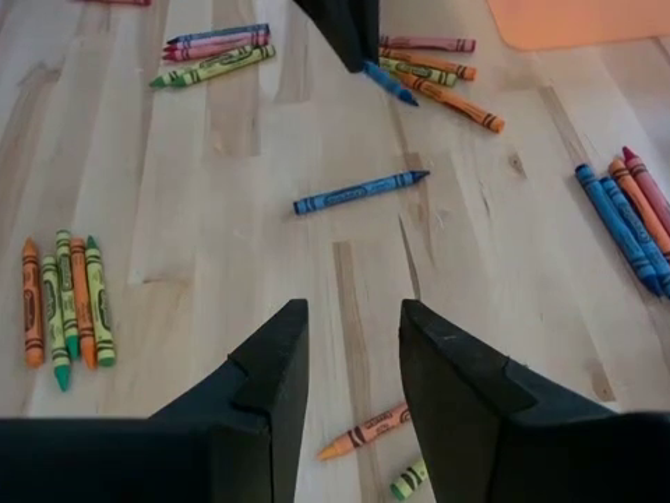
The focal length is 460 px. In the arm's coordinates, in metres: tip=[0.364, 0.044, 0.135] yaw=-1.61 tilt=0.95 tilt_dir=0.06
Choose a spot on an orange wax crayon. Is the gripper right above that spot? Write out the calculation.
Orange wax crayon: pixel (30, 253)
Going straight down, the gripper lands at: (379, 436)
Error right in the picture ≈ -0.218 m
Error up in the picture ≈ 0.114 m
Picture right, in the arm's axes = (cos(yaw), sin(yaw)) = (cos(-1.61), sin(-1.61)) = (-0.039, -0.999)
Picture up, in the arm's axes = (-sin(yaw), cos(yaw)) = (0.999, -0.039)
Move = error right · picture right + error up · picture up = -0.218 · (-0.039, -0.999) + 0.114 · (0.999, -0.039) = (0.122, 0.213) m
Goal = tip + move = (0.364, 0.044) + (0.122, 0.213) = (0.486, 0.257) m
Length of the move = √(0.122² + 0.213²) = 0.245 m
Lined up (within 0.02 m)? 0.245 ≥ 0.02, so no
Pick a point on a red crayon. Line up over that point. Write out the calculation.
Red crayon: pixel (637, 168)
Going straight down, the gripper lands at: (379, 436)
Error right in the picture ≈ 0.171 m
Error up in the picture ≈ 0.153 m
Picture right, in the arm's axes = (cos(yaw), sin(yaw)) = (cos(-1.61), sin(-1.61)) = (-0.039, -0.999)
Picture up, in the arm's axes = (-sin(yaw), cos(yaw)) = (0.999, -0.039)
Move = error right · picture right + error up · picture up = 0.171 · (-0.039, -0.999) + 0.153 · (0.999, -0.039) = (0.146, -0.177) m
Goal = tip + move = (0.364, 0.044) + (0.146, -0.177) = (0.510, -0.133) m
Length of the move = √(0.146² + (-0.177)²) = 0.229 m
Lined up to begin with (within 0.02 m)? 0.229 ≥ 0.02, so no
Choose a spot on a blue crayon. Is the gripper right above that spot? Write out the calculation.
Blue crayon: pixel (624, 239)
Going straight down, the gripper lands at: (379, 436)
Error right in the picture ≈ 0.147 m
Error up in the picture ≈ 0.102 m
Picture right, in the arm's axes = (cos(yaw), sin(yaw)) = (cos(-1.61), sin(-1.61)) = (-0.039, -0.999)
Picture up, in the arm's axes = (-sin(yaw), cos(yaw)) = (0.999, -0.039)
Move = error right · picture right + error up · picture up = 0.147 · (-0.039, -0.999) + 0.102 · (0.999, -0.039) = (0.096, -0.151) m
Goal = tip + move = (0.364, 0.044) + (0.096, -0.151) = (0.460, -0.107) m
Length of the move = √(0.096² + (-0.151)²) = 0.179 m
Lined up (within 0.02 m)? 0.179 ≥ 0.02, so no
